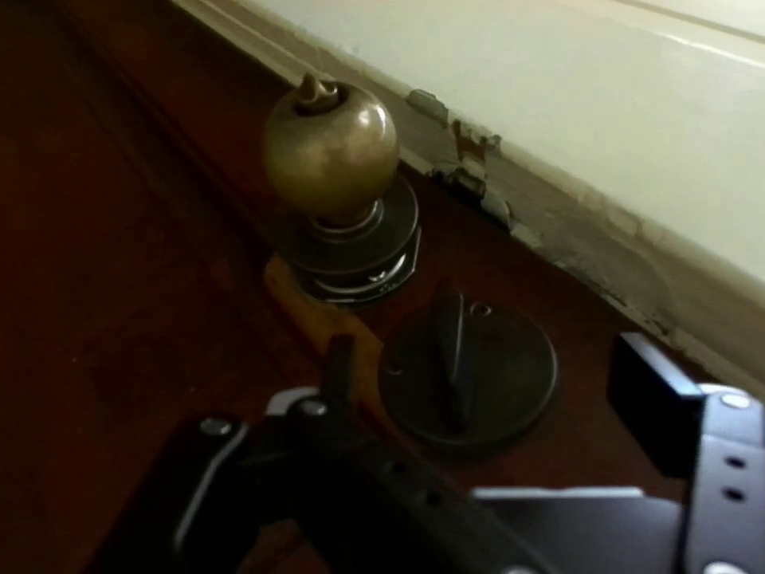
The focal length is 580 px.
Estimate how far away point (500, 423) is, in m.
0.19
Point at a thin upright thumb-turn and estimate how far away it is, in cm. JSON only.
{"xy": [453, 351], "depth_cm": 18.8}
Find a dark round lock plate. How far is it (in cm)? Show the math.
Position in the image: (508, 383)
Opposite edges: (390, 337), (541, 412)
Span in the image = √((541 − 390)² + (412 − 337)²) = 169 px
True span ≈ 6.2 cm
Depth = focal length × true span ÷ span in the image = 580 × 6.2 ÷ 169 = 21.3 cm
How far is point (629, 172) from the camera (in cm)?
22.3
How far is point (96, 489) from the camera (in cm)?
23.3
